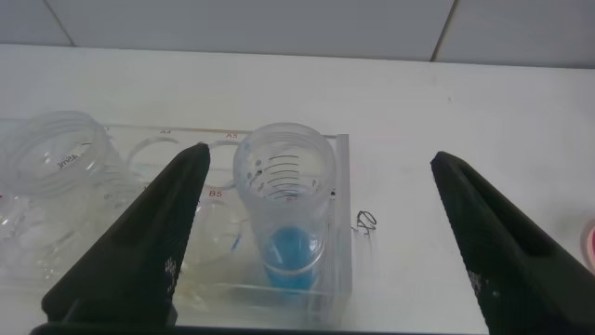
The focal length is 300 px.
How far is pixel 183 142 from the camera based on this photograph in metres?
0.26

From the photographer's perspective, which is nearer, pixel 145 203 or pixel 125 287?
pixel 125 287

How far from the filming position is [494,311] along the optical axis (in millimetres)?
80

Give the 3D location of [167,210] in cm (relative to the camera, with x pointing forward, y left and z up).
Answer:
(8.4, 3.6, -1.1)

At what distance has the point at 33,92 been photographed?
307mm

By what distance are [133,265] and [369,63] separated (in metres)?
0.31

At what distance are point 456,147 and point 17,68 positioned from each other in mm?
456

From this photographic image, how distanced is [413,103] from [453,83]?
0.06 metres

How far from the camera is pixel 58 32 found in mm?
329

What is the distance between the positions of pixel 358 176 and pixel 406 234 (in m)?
0.06

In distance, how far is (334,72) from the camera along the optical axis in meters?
0.31

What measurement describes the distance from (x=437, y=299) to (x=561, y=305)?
131 millimetres

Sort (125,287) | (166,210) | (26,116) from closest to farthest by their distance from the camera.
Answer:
(125,287) → (166,210) → (26,116)

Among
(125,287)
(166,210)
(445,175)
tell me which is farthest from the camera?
(445,175)

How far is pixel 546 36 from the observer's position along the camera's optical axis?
0.29 m

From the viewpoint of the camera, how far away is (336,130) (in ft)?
0.86

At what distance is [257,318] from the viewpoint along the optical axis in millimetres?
174

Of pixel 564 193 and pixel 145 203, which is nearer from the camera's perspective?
pixel 145 203

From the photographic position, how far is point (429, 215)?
21.3cm

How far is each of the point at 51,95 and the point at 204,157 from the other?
0.30 meters

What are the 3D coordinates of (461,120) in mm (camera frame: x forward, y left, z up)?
(268, -148, 45)

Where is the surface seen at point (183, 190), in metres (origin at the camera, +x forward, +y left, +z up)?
(0.095, 0.035, -0.006)

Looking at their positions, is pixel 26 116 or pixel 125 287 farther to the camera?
pixel 26 116
